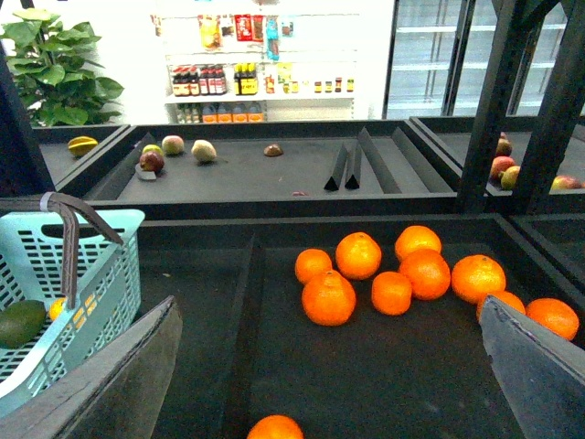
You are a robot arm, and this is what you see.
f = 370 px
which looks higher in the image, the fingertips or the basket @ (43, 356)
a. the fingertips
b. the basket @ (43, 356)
a
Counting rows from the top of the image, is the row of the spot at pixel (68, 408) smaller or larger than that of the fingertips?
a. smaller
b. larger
b
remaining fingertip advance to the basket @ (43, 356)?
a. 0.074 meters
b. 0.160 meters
b
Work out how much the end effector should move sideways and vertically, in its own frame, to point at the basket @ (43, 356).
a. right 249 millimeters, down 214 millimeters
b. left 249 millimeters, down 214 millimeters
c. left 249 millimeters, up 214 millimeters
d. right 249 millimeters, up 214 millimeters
b
